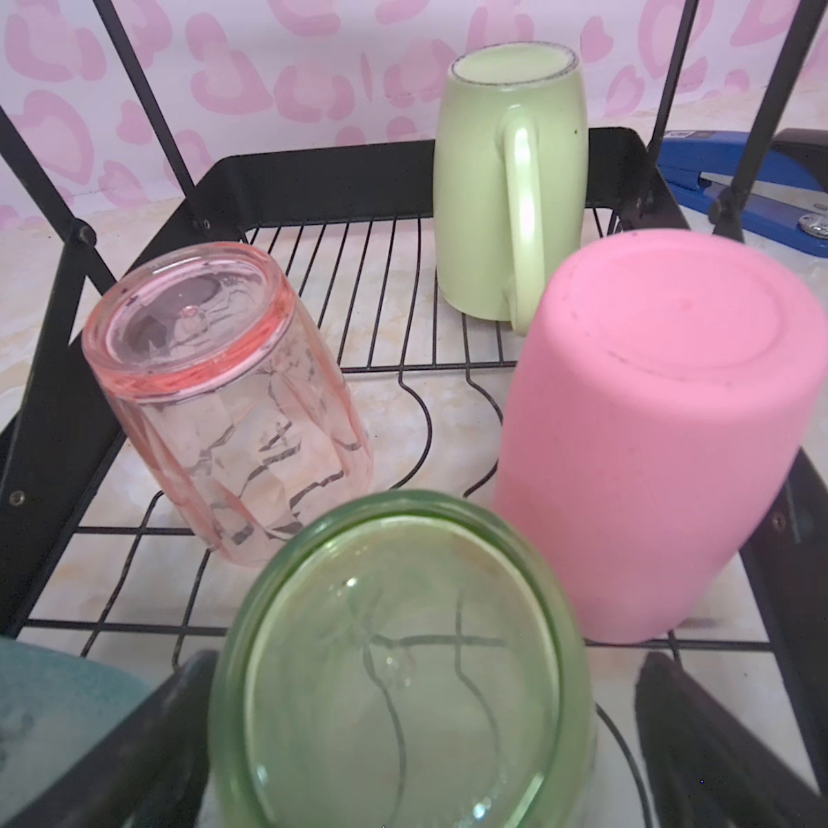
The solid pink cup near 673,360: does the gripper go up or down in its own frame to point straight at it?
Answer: up
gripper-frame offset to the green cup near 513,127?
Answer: right by 40 mm, up by 101 mm, forward by 159 mm
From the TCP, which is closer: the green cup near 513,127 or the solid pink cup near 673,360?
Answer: the solid pink cup
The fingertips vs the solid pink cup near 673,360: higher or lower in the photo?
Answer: lower
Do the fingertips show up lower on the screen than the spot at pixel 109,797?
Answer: no
